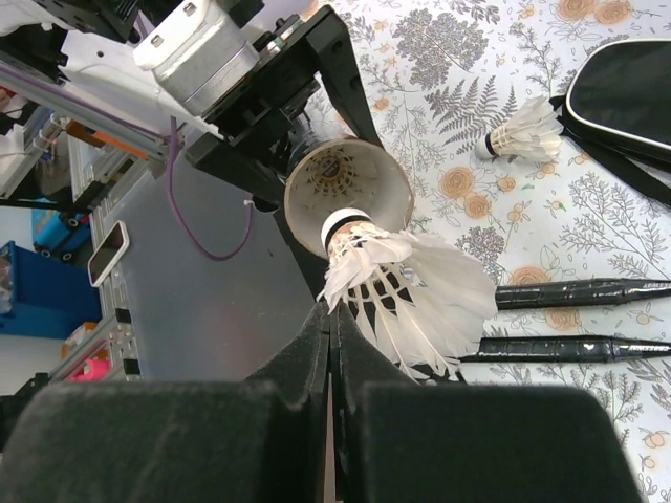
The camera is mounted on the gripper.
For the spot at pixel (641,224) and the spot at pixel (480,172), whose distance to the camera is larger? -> The spot at pixel (480,172)
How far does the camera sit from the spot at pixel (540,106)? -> ~16.9 inches
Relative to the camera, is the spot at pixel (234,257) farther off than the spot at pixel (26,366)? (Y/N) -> N
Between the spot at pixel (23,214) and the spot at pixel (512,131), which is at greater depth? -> The spot at pixel (23,214)
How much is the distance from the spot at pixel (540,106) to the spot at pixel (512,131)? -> ~1.8 inches
